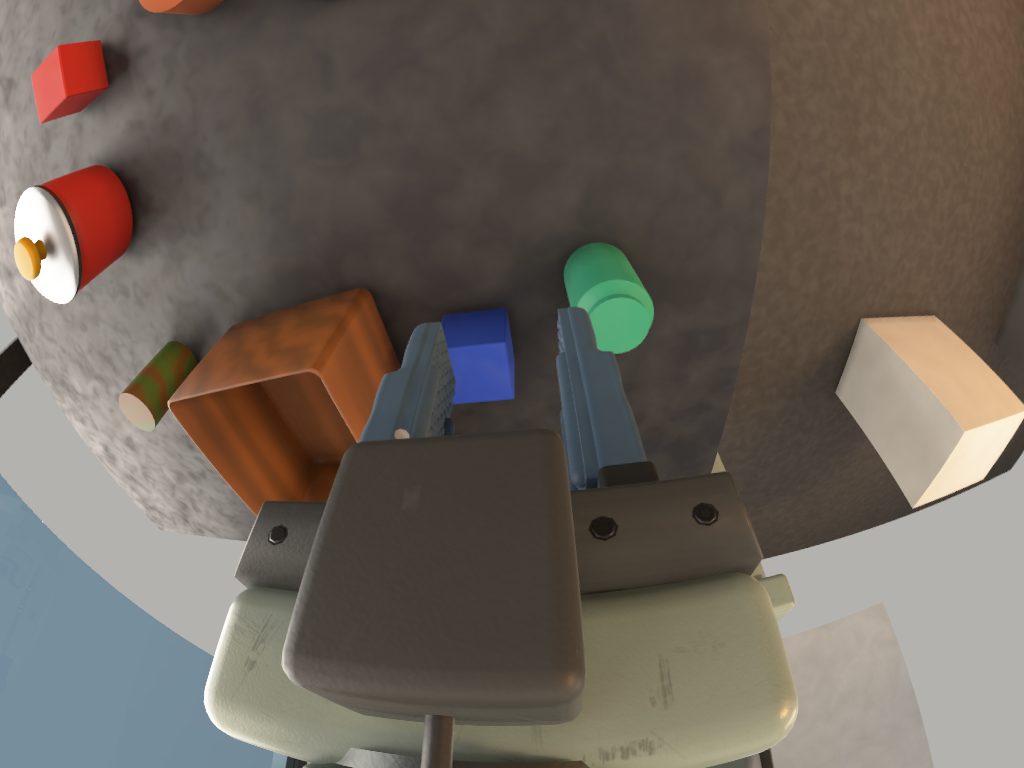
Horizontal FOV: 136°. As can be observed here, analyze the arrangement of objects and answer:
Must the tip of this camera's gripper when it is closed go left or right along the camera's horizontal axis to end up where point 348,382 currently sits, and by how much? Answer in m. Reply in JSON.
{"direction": "left", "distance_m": 0.121}

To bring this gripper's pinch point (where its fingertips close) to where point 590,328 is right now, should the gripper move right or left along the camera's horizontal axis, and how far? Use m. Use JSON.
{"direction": "right", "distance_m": 0.028}

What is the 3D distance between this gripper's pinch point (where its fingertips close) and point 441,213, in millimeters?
224

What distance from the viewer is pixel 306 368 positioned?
27.2cm

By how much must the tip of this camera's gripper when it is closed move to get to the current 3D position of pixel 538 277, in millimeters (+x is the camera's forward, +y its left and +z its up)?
(212, -26, 80)

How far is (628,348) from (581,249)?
10.1cm

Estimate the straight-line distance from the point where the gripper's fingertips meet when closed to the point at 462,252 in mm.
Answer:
225

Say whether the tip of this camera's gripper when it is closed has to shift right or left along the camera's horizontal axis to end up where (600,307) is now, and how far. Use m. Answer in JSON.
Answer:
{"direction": "right", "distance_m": 0.063}

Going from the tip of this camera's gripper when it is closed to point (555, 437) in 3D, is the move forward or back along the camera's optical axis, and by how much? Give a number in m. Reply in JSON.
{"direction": "back", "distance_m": 0.102}

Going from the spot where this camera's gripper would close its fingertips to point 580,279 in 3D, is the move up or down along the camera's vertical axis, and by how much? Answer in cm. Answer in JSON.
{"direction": "up", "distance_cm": 6.5}

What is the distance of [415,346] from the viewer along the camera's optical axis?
0.452 ft

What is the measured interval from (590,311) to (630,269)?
58 millimetres

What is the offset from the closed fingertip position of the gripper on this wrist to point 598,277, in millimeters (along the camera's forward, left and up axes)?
(139, -65, 62)

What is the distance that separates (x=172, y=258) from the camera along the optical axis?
0.342 metres

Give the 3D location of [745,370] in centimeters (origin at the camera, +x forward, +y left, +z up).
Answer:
(137.8, -83.2, 4.8)

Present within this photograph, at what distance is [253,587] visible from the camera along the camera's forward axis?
2.54 inches

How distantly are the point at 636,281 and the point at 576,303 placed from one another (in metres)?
0.047

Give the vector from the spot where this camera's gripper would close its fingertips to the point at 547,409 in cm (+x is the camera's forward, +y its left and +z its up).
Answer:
(30.7, -4.1, -4.1)

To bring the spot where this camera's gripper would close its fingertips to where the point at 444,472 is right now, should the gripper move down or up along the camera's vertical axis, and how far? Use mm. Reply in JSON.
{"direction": "down", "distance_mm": 25}

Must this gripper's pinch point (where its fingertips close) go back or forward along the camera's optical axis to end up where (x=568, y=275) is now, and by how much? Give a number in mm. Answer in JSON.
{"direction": "forward", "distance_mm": 186}
